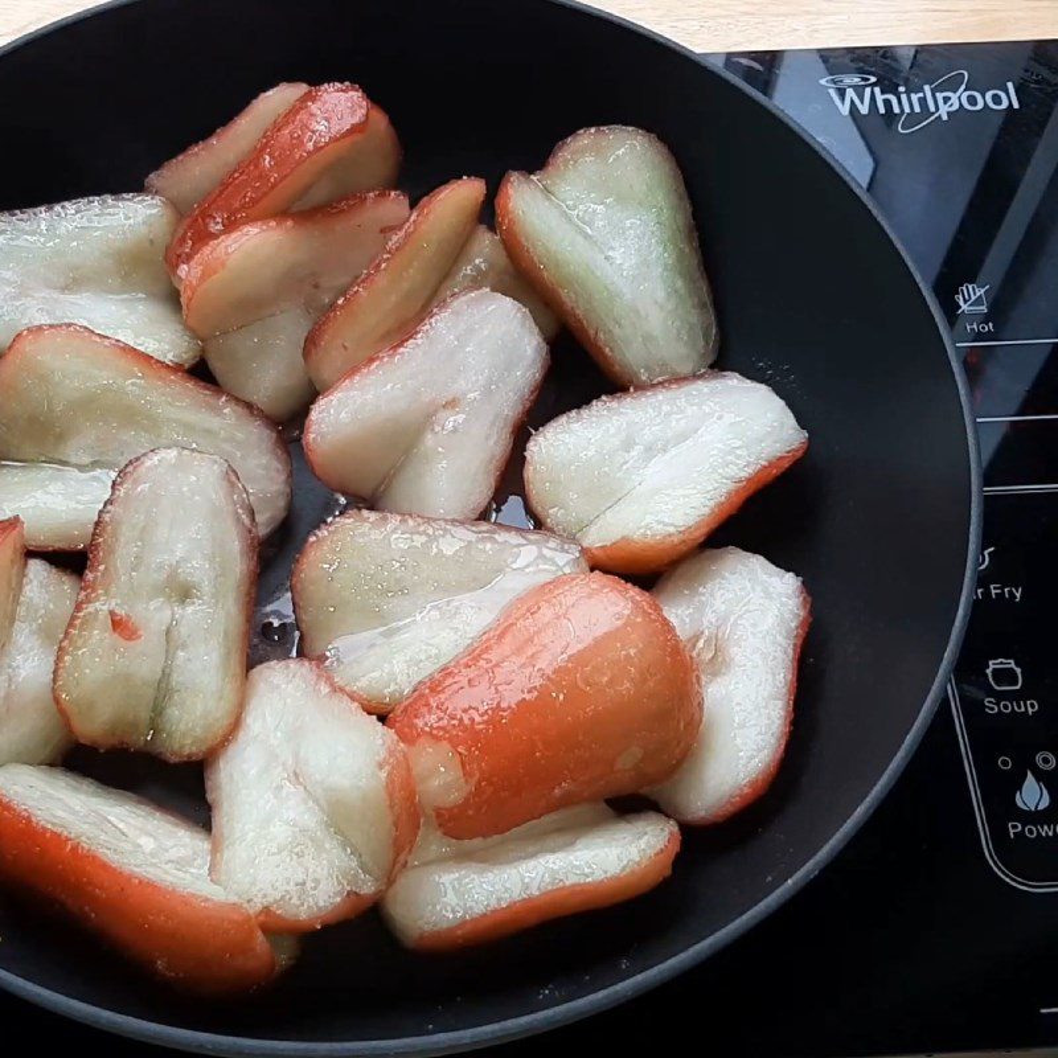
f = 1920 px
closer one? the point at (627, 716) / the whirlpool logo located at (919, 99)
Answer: Pretty sure it's the point at (627, 716).
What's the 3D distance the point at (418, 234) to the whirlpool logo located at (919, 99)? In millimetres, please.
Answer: ~144 mm
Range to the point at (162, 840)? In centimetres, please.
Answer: 35.4 cm from the camera.
